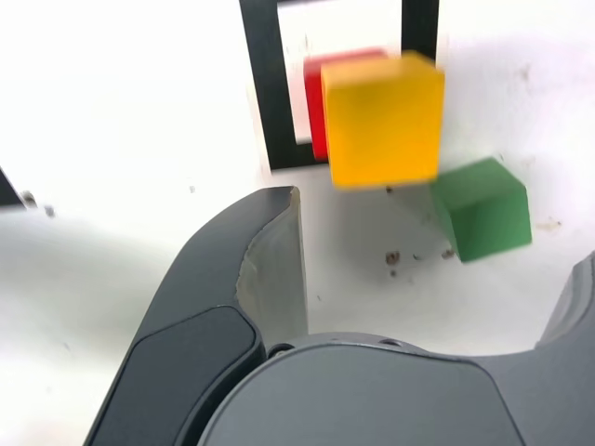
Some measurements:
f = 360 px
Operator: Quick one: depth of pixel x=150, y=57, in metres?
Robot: 0.192 m.
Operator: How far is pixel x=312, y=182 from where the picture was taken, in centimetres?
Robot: 23.0 cm.
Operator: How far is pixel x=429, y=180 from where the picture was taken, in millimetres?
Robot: 225 mm.
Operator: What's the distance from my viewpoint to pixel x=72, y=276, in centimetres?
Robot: 27.6 cm.
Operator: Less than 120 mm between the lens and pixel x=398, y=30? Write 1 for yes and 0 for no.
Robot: 0
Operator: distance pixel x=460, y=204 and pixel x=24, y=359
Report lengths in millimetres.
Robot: 389 mm.
